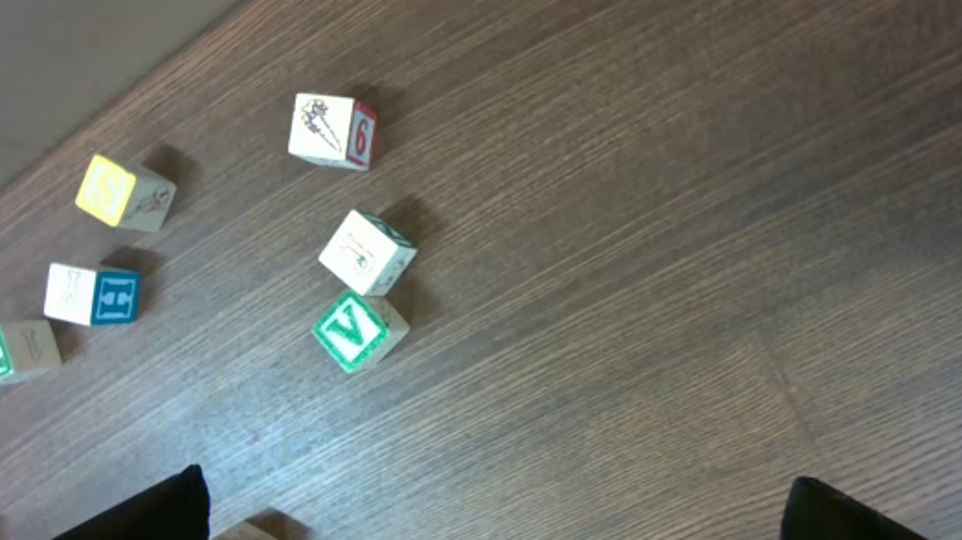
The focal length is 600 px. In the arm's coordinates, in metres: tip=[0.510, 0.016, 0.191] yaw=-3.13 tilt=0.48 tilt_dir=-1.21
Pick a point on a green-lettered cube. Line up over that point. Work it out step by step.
Green-lettered cube: pixel (360, 327)
Where the gripper would land: (571, 367)
Offset right in the image ≈ -0.096 m
Offset up in the image ≈ 0.019 m
Image right, in the arm's axes = (cos(yaw), sin(yaw)) = (cos(-3.13), sin(-3.13)) = (-1.000, -0.012)
Image up, in the arm's axes = (-sin(yaw), cos(yaw)) = (0.012, -1.000)
Move = offset right × image right + offset up × image up = -0.096 × (-1.000, -0.012) + 0.019 × (0.012, -1.000) = (0.096, -0.018) m
New position = tip + move = (0.510, 0.016) + (0.096, -0.018) = (0.606, -0.002) m
Length of the move = √(0.096² + (-0.018)²) = 0.098 m
Lined up before the move (within 0.02 m)? 0.098 ≥ 0.02, so no
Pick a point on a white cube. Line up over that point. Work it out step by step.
White cube: pixel (331, 129)
Where the gripper would land: (571, 367)
Offset right in the image ≈ -0.111 m
Offset up in the image ≈ 0.113 m
Image right, in the arm's axes = (cos(yaw), sin(yaw)) = (cos(-3.13), sin(-3.13)) = (-1.000, -0.012)
Image up, in the arm's axes = (-sin(yaw), cos(yaw)) = (0.012, -1.000)
Move = offset right × image right + offset up × image up = -0.111 × (-1.000, -0.012) + 0.113 × (0.012, -1.000) = (0.112, -0.112) m
New position = tip + move = (0.510, 0.016) + (0.112, -0.112) = (0.622, -0.096) m
Length of the move = √(0.112² + (-0.112)²) = 0.158 m
Lined up before the move (within 0.02 m)? 0.158 ≥ 0.02, so no
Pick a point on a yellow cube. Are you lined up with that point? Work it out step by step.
Yellow cube: pixel (127, 195)
Where the gripper would land: (571, 367)
Offset right in the image ≈ -0.225 m
Offset up in the image ≈ 0.086 m
Image right, in the arm's axes = (cos(yaw), sin(yaw)) = (cos(-3.13), sin(-3.13)) = (-1.000, -0.012)
Image up, in the arm's axes = (-sin(yaw), cos(yaw)) = (0.012, -1.000)
Move = offset right × image right + offset up × image up = -0.225 × (-1.000, -0.012) + 0.086 × (0.012, -1.000) = (0.226, -0.083) m
New position = tip + move = (0.510, 0.016) + (0.226, -0.083) = (0.736, -0.067) m
Length of the move = √(0.226² + (-0.083)²) = 0.241 m
Lined up (within 0.02 m)? 0.241 ≥ 0.02, so no
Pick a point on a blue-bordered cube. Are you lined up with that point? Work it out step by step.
Blue-bordered cube: pixel (90, 296)
Where the gripper would land: (571, 367)
Offset right in the image ≈ -0.248 m
Offset up in the image ≈ 0.034 m
Image right, in the arm's axes = (cos(yaw), sin(yaw)) = (cos(-3.13), sin(-3.13)) = (-1.000, -0.012)
Image up, in the arm's axes = (-sin(yaw), cos(yaw)) = (0.012, -1.000)
Move = offset right × image right + offset up × image up = -0.248 × (-1.000, -0.012) + 0.034 × (0.012, -1.000) = (0.248, -0.031) m
New position = tip + move = (0.510, 0.016) + (0.248, -0.031) = (0.758, -0.015) m
Length of the move = √(0.248² + (-0.031)²) = 0.250 m
Lined up (within 0.02 m)? 0.250 ≥ 0.02, so no
